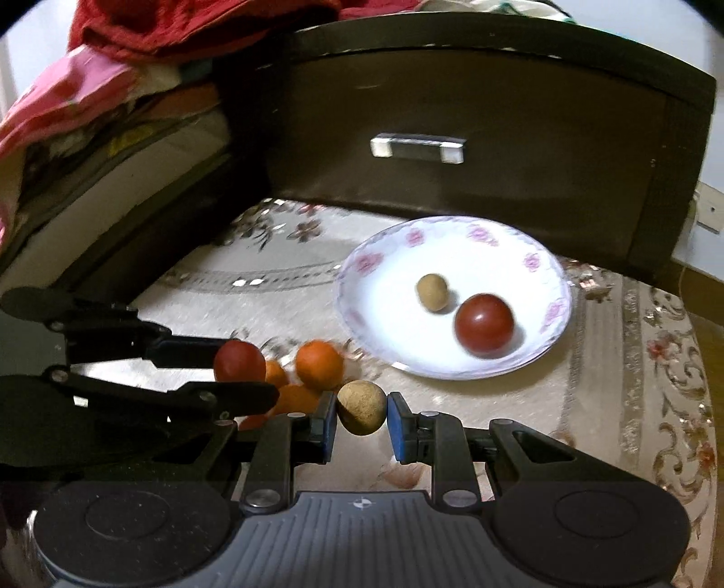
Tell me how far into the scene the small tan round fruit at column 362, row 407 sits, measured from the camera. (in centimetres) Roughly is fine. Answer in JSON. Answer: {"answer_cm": 13}
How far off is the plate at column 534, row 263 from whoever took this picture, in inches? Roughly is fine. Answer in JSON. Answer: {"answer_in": 10}
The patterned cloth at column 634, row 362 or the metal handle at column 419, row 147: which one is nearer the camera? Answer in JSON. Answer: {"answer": "patterned cloth"}
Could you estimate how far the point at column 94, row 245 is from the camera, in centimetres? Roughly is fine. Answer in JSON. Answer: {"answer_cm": 28}
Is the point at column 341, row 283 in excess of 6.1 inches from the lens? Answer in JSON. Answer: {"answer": true}
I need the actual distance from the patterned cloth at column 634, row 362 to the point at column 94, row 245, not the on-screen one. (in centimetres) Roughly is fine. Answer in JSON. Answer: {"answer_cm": 53}
